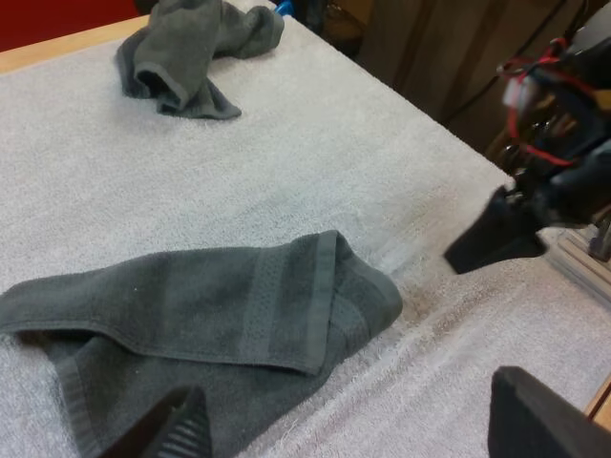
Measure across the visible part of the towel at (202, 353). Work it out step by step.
Actual size: about 23.6 cm
Edge pixels: (58, 372), (380, 331)
Size in the image = sqrt((380 - 58)^2 + (372 - 331)^2) = 325 px
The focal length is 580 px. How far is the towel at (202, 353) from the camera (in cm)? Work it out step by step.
Depth = focal length * actual size / size in the image = 580 * 23.6 / 325 = 42.1 cm
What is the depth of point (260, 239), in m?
0.495
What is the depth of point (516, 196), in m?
0.381
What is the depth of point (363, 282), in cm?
49.1
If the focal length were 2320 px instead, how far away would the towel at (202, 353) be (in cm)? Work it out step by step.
Depth = focal length * actual size / size in the image = 2320 * 23.6 / 325 = 168.5 cm
